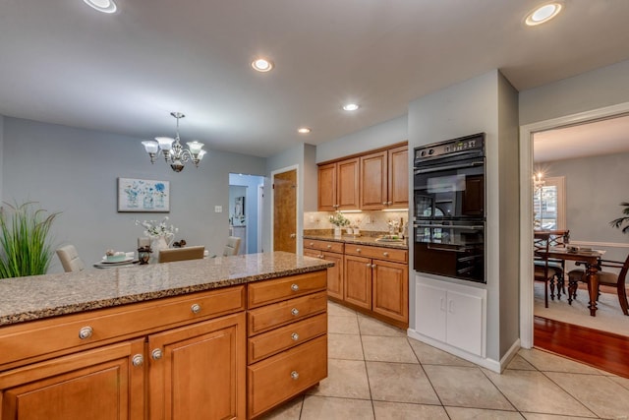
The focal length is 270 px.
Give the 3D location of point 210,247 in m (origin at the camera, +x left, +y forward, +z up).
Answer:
(1.86, 4.80, -0.67)

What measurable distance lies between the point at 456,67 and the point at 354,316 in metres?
2.75

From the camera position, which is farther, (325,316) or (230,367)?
(325,316)

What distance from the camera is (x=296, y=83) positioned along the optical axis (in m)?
2.38

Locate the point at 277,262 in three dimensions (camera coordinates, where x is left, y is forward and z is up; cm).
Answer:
(26, 187, -36)

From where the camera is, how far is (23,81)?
92.0 inches

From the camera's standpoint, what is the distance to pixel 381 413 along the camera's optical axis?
5.49 feet

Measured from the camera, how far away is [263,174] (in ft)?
17.7

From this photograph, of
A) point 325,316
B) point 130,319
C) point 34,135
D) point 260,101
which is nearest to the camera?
point 130,319

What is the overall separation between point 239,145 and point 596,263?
5120 mm

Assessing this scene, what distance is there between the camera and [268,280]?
1.55 meters

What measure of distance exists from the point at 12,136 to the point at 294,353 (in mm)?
4314

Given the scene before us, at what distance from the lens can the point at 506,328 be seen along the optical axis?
225 centimetres

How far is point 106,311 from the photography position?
1074mm

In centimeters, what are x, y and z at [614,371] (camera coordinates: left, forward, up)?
(-233, 209, -125)

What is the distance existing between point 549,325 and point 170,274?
3808mm

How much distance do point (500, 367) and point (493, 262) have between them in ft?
2.67

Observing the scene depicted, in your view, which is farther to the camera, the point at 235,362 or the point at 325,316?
the point at 325,316

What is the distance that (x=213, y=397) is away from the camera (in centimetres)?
134

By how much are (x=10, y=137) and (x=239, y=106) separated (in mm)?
2934

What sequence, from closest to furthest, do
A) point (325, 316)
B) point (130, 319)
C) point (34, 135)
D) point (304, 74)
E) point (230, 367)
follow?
point (130, 319), point (230, 367), point (325, 316), point (304, 74), point (34, 135)

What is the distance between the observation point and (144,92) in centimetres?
255

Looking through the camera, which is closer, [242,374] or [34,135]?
[242,374]
